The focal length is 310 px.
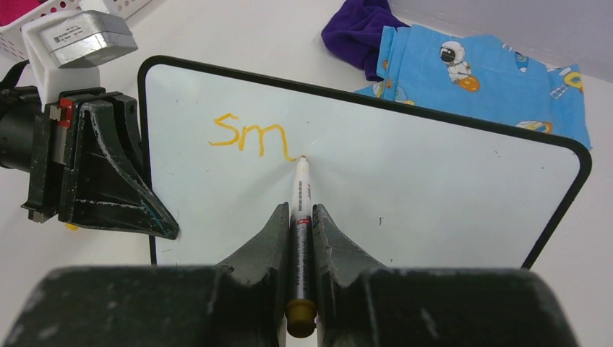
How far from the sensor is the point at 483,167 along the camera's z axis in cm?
17.5

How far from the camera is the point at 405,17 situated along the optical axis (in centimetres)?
54.8

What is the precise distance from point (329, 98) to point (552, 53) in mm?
531

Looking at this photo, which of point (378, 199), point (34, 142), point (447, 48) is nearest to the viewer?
point (378, 199)

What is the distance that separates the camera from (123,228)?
0.260m

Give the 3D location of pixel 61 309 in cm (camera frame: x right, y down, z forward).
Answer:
(-2.5, 1.4, 3.1)

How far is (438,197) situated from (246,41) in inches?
16.58

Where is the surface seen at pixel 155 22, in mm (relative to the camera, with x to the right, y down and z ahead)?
(-244, -249, 507)

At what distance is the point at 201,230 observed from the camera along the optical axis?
0.862 ft

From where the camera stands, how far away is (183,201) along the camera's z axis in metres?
0.256

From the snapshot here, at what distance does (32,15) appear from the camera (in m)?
0.383

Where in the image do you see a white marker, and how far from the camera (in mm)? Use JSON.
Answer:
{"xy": [300, 189], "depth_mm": 156}

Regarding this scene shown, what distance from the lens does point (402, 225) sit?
20.1 centimetres

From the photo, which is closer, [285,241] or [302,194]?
[285,241]

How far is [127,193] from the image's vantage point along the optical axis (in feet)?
0.819

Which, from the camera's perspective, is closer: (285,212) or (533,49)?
(285,212)

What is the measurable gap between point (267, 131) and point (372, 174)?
0.073 m

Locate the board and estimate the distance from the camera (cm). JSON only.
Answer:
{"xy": [405, 188], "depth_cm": 19.1}

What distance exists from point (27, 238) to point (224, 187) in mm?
267
